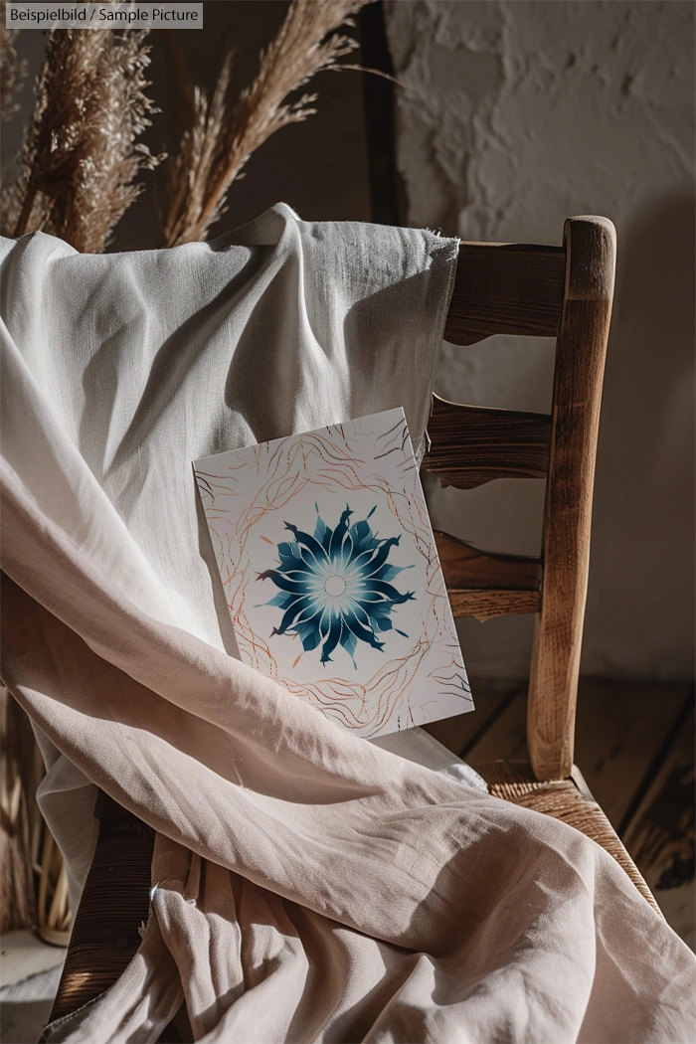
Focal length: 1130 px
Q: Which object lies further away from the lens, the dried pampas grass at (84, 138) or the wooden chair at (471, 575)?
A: dried pampas grass
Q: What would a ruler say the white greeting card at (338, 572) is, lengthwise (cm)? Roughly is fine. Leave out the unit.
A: 23
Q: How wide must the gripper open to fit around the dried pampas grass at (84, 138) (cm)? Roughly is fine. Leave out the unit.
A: 12
